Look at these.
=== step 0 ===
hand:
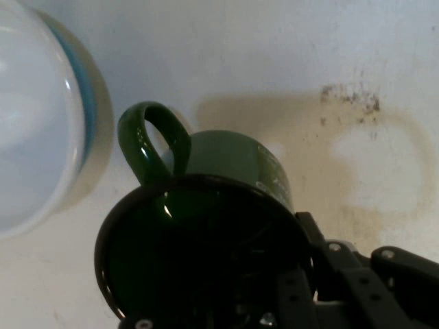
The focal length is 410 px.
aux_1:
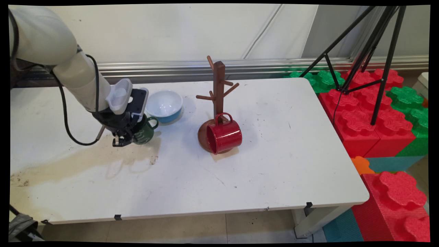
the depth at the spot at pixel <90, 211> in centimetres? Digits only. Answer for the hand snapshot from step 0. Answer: 29.4
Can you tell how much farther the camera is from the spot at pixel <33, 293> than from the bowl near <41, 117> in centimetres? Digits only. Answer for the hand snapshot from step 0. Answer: 4.5
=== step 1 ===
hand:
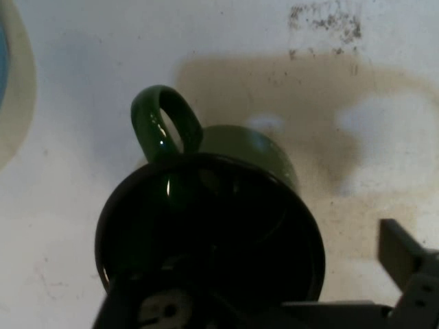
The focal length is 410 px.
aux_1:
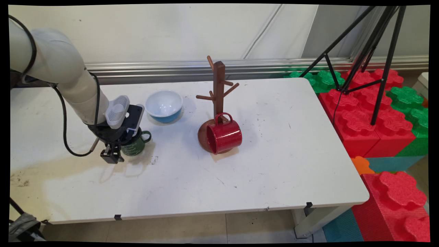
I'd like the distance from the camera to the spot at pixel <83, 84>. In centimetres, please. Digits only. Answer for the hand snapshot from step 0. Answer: 25.8
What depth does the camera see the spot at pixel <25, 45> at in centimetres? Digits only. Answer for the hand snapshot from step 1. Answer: 21.6
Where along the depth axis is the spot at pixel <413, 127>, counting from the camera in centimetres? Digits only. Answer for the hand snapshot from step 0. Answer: 24.1
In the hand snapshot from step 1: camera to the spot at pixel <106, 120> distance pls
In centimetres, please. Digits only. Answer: 22.3
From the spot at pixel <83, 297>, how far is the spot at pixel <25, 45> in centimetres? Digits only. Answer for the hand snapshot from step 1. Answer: 15.4
